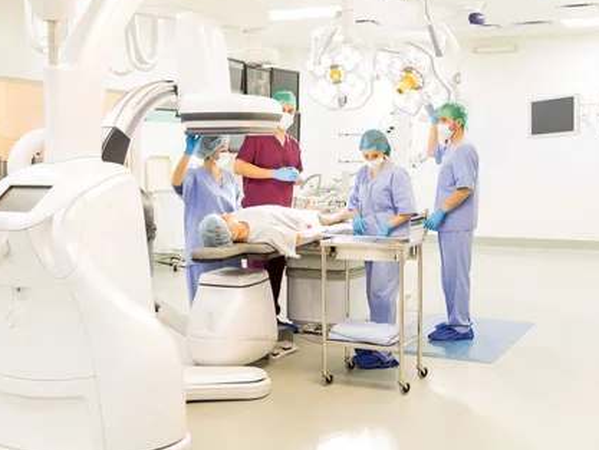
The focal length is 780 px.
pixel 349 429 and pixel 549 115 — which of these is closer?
pixel 349 429

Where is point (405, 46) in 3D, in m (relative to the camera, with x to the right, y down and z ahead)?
(0.93, -1.56, 6.79)

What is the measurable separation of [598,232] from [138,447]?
27.7 feet

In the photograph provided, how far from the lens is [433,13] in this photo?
8754 millimetres

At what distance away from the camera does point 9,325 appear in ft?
10.1

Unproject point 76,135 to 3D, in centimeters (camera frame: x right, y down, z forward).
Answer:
(-91, -36, 318)

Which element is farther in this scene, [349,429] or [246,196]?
[246,196]

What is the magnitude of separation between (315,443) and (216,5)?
2070 mm

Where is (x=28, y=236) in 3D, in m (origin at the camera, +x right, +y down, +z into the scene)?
(-1.02, 0.04, 2.91)

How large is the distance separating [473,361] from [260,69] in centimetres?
393

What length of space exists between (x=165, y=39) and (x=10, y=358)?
5942 millimetres

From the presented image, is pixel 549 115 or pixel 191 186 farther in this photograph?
pixel 549 115

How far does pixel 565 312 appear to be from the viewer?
625 cm

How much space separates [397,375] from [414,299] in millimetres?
2396

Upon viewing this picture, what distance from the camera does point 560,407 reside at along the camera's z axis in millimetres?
3885

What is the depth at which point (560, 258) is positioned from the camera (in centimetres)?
951

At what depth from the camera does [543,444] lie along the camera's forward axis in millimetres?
3378

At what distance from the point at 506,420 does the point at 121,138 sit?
223 cm

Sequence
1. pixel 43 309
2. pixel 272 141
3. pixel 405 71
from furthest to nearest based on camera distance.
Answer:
pixel 405 71, pixel 272 141, pixel 43 309

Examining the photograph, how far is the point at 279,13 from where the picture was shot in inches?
342

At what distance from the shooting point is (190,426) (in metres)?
3.59

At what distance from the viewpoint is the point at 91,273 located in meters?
2.98

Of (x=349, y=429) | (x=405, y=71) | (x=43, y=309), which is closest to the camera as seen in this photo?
(x=43, y=309)
